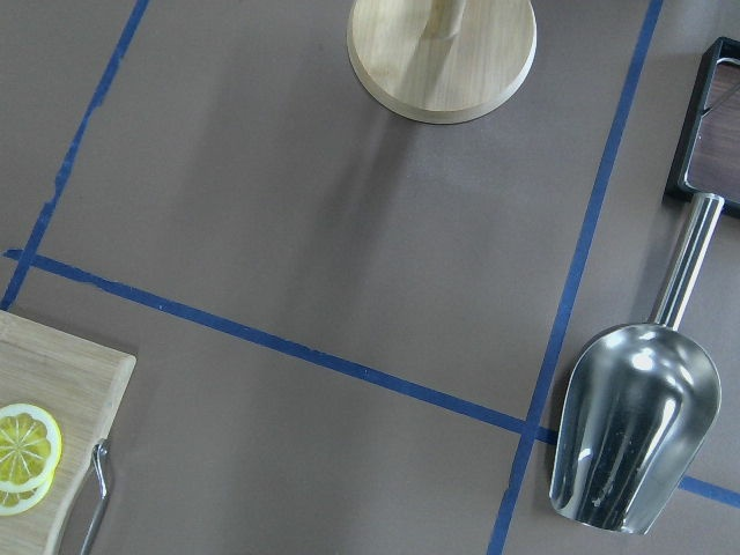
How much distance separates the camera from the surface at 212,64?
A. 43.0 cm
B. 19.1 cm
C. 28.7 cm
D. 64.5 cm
A. 43.0 cm
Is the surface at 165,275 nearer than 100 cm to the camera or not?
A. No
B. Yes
B. Yes
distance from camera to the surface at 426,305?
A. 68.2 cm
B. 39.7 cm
B. 39.7 cm
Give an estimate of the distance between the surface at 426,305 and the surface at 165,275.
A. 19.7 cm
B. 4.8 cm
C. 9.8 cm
A. 19.7 cm
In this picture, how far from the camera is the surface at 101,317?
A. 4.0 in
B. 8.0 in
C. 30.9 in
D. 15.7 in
D. 15.7 in
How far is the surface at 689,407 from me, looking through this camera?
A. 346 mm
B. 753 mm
A. 346 mm
